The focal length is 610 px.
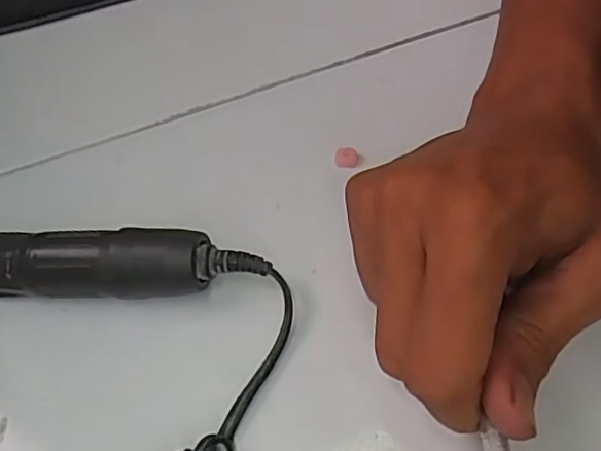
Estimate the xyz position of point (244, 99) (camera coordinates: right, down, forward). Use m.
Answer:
(-0.032, -0.074, 0.351)

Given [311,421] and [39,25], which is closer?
[311,421]

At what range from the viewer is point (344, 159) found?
0.31 metres

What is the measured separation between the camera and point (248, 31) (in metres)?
0.45

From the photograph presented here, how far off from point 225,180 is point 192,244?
0.06m

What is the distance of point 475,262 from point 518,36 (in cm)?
14.8

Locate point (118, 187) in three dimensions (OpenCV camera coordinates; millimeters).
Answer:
(-91, -20, 317)

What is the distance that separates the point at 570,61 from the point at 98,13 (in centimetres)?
32.3

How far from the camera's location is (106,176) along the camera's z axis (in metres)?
0.32

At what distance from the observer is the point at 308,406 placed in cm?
23.8

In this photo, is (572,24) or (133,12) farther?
(133,12)

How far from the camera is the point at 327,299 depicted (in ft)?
0.87

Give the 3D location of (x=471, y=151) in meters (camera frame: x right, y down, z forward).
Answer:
(0.060, -0.026, 0.207)

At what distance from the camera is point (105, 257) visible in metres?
0.26

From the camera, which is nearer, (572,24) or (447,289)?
(447,289)

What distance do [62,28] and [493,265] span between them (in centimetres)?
36.0

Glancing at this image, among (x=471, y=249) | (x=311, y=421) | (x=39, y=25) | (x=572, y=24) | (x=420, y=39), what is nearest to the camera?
(x=471, y=249)

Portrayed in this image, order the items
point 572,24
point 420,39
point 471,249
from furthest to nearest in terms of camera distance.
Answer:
point 420,39 > point 572,24 > point 471,249

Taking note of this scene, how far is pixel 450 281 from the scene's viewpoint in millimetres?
184

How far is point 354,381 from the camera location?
9.48 inches

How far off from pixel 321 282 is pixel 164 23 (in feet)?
0.87

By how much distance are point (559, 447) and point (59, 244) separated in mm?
208

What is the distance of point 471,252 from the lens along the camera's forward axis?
0.595ft
